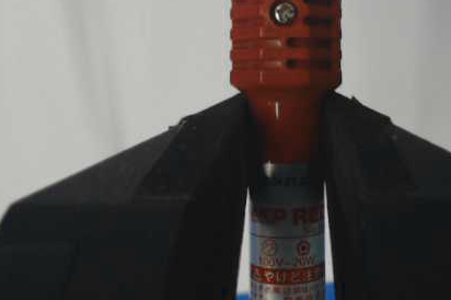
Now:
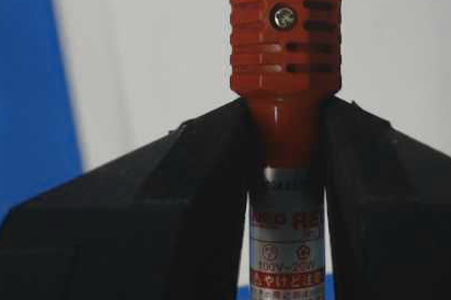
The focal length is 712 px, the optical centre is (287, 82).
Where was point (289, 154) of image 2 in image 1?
moved
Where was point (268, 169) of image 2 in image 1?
moved
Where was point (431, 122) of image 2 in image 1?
hidden
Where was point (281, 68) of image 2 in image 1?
moved
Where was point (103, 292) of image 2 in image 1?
on the gripper
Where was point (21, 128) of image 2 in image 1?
out of view
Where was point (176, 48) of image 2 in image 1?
[79, 60]
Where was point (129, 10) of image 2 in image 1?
[22, 13]
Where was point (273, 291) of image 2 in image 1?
moved
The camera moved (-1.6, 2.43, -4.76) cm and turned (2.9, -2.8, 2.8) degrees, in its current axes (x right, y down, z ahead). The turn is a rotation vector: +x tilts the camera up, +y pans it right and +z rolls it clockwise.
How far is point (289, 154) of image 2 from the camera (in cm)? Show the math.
Match in image 1: it moved, so can't triangulate
Depth by eye ≈ 14.8 cm
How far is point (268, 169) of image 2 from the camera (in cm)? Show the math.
Match in image 1: it moved, so can't triangulate
Depth by eye ≈ 14.8 cm
